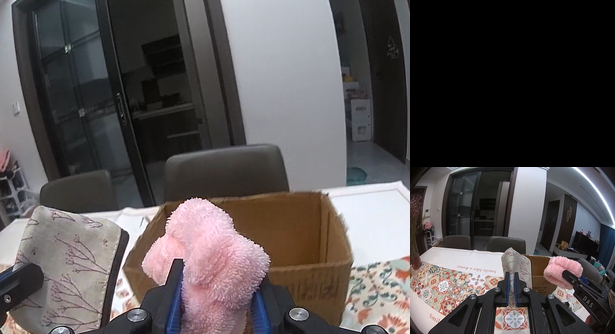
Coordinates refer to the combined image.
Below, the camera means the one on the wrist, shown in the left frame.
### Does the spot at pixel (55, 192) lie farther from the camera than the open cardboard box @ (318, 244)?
yes

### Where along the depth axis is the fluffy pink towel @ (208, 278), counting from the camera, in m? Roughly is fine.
0.09 m

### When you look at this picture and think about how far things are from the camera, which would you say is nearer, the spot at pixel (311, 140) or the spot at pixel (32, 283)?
the spot at pixel (32, 283)

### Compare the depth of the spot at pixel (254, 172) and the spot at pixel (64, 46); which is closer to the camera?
the spot at pixel (254, 172)

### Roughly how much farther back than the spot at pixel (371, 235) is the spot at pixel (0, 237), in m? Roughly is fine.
0.36 m

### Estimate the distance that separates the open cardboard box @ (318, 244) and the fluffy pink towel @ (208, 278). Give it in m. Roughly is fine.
0.31 m

